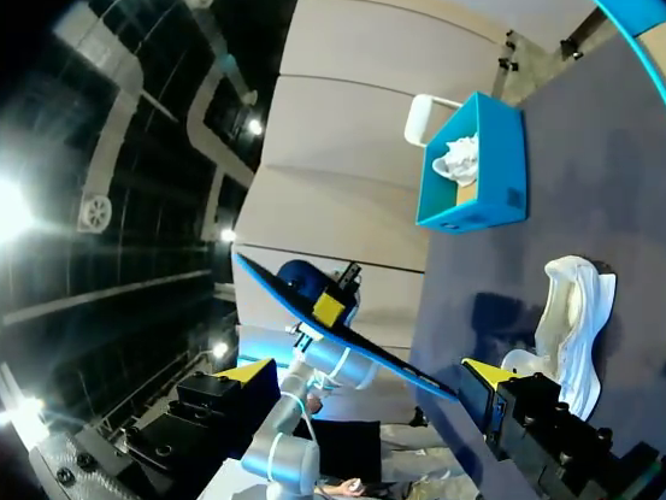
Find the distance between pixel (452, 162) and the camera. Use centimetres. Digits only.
63.7
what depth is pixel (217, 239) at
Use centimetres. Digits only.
578.4
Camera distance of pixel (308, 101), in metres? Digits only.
1.833
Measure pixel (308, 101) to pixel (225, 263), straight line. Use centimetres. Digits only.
503.1
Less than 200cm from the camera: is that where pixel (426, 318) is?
yes
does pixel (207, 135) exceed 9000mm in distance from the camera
no
